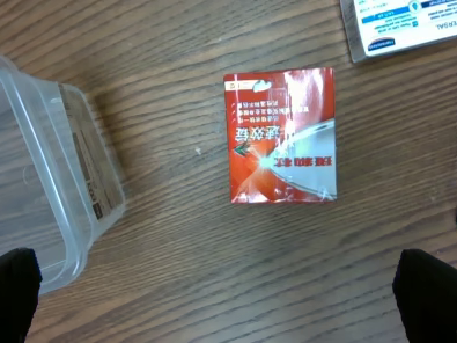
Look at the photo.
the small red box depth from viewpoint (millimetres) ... 243
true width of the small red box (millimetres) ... 68
